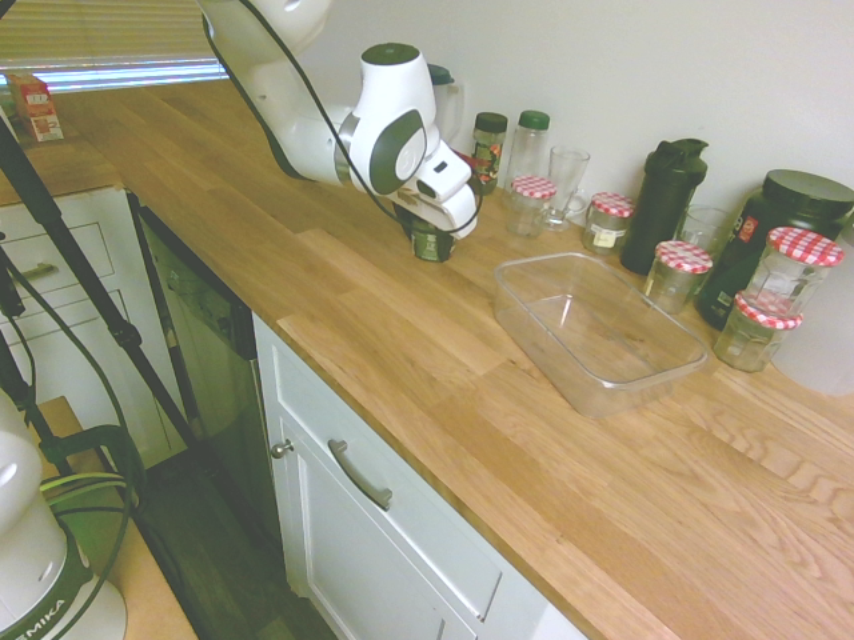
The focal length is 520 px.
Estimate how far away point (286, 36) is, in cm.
40.5
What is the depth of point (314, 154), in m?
0.604
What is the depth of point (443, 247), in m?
0.826
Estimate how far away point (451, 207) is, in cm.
70.5
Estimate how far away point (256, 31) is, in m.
0.398
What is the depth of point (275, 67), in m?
0.535
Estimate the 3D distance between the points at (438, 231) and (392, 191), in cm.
19.4
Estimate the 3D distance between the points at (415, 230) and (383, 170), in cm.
30.9
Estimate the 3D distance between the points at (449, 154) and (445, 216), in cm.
8.5
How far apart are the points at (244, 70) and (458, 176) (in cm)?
30.0
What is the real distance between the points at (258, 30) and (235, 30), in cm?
2.1
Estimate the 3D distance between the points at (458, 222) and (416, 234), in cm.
18.8
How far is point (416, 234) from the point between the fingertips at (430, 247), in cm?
3.5
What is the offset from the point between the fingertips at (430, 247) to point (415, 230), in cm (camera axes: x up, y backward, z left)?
3.0, -0.2, 2.5
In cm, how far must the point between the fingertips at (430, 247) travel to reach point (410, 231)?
4.3
